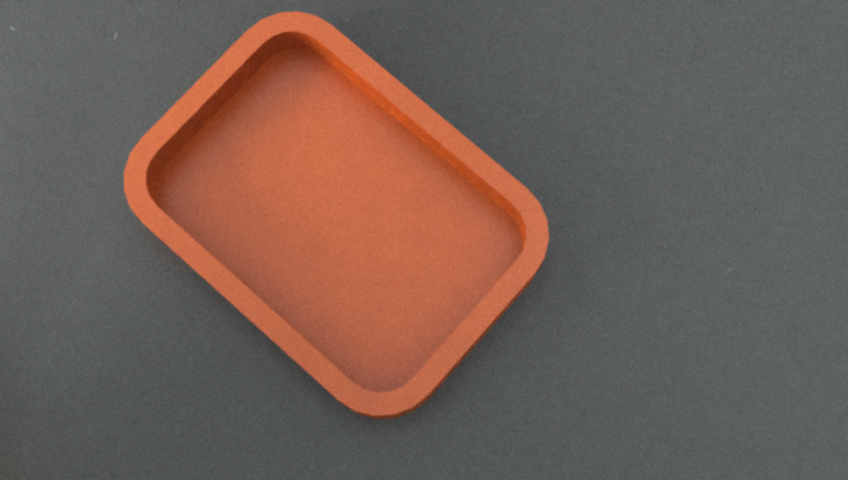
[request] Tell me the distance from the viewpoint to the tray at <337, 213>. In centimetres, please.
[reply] 35.6 centimetres
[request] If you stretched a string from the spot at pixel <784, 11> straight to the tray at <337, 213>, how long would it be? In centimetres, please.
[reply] 16.8 centimetres
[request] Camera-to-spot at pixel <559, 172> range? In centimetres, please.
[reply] 36.1 centimetres
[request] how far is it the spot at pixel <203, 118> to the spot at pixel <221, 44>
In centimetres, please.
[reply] 3.0 centimetres
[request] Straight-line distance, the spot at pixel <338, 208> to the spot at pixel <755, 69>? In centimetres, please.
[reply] 14.8 centimetres
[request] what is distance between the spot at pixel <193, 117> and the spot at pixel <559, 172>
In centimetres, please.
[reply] 12.1 centimetres
